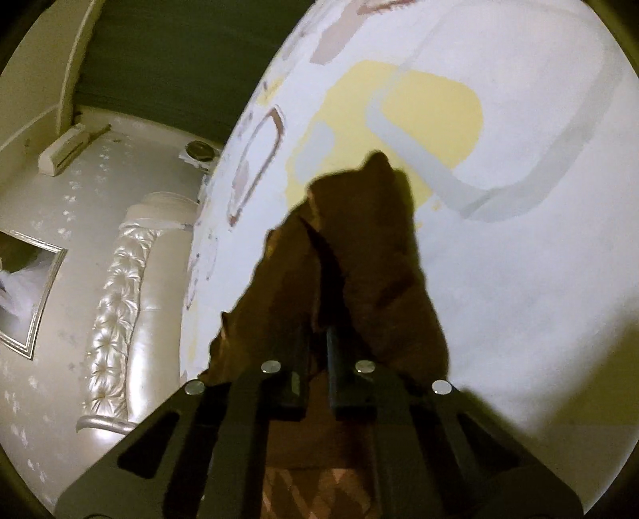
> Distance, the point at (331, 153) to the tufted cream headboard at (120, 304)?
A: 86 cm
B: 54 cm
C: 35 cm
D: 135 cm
D
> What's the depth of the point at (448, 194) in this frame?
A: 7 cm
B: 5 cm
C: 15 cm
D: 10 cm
D
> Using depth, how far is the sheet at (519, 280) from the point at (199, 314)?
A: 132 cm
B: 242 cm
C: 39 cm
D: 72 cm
D
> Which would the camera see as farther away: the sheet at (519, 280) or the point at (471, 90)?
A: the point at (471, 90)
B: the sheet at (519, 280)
A
